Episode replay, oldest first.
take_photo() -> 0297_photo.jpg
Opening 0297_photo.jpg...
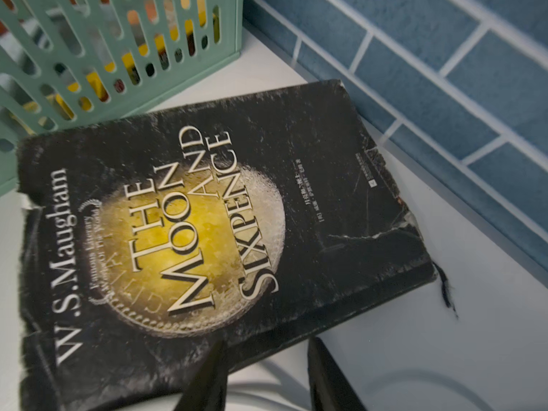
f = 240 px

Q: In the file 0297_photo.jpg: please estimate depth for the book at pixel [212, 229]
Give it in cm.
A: 14.1 cm
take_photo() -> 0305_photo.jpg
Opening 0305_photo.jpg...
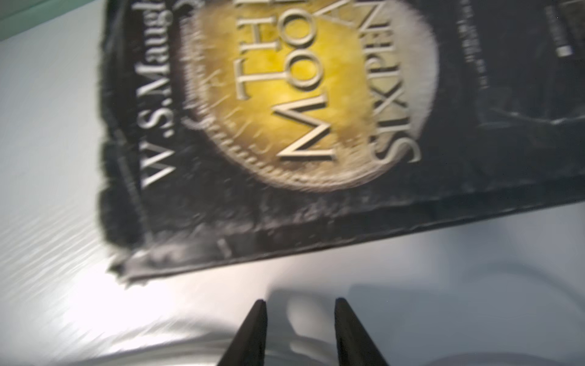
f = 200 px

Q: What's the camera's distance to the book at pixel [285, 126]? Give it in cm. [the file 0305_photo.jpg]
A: 9.3 cm
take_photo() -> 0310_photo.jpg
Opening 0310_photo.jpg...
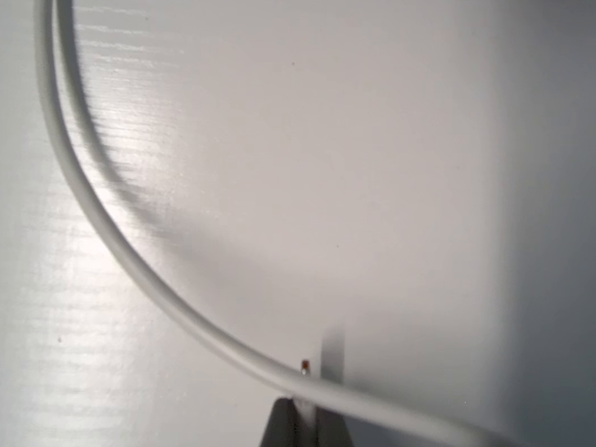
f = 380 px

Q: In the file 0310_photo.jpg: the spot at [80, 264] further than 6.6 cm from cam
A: yes
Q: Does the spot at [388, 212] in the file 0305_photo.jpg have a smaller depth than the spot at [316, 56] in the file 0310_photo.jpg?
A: yes
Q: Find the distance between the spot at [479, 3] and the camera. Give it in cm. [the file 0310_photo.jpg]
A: 11.6 cm
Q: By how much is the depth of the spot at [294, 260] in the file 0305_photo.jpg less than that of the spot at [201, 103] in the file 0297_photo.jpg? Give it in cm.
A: 6.8 cm
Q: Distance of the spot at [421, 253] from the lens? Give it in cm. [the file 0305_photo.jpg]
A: 10.9 cm
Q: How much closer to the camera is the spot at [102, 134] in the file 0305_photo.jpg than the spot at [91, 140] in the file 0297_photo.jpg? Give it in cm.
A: 4.4 cm
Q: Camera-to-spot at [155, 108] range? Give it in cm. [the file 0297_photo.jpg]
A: 20.5 cm
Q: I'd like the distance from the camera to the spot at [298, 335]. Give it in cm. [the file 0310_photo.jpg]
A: 11.0 cm
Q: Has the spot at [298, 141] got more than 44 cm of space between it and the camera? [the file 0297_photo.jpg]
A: no
